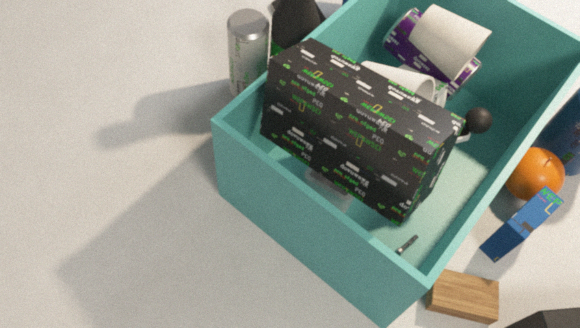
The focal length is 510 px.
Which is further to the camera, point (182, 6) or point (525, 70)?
point (182, 6)

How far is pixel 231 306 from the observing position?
0.584m

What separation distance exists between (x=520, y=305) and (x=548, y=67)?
30.0 cm

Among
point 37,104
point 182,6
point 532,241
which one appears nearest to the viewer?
point 532,241

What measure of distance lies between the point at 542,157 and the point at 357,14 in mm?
293

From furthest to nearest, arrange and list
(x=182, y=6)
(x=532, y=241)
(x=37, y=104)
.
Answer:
(x=182, y=6), (x=37, y=104), (x=532, y=241)

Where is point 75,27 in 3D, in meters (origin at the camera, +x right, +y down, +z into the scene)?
(-0.327, -0.208, 0.774)

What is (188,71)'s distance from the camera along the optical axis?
748mm

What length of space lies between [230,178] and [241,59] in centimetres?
16.3

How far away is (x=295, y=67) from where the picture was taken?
1.562 feet

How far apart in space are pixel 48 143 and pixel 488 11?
59.8 centimetres

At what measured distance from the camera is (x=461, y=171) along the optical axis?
0.693 metres

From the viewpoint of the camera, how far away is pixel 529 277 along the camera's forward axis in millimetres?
627

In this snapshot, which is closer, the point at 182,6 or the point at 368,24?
the point at 368,24

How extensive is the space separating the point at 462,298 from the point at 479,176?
18.6 centimetres

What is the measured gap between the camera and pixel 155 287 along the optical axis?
23.17 inches

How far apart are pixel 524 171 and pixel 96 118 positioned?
0.568 metres

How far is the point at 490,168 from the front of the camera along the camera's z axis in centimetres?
69.9

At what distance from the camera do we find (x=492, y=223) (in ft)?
2.167

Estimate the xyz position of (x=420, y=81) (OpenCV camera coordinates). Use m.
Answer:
(0.138, -0.087, 0.536)

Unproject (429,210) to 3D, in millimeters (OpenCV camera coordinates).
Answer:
(182, 60, 660)

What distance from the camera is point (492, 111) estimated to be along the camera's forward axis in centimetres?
74.9
